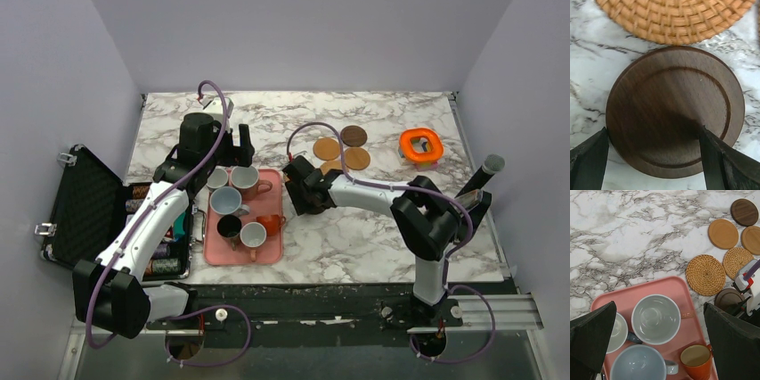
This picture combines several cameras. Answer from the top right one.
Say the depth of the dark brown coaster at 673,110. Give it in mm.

Around 145 millimetres.

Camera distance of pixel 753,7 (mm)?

Around 140 millimetres.

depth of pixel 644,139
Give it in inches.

Around 5.8 inches.

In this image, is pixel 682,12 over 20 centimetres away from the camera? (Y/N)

N.

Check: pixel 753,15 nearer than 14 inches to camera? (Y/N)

Y.

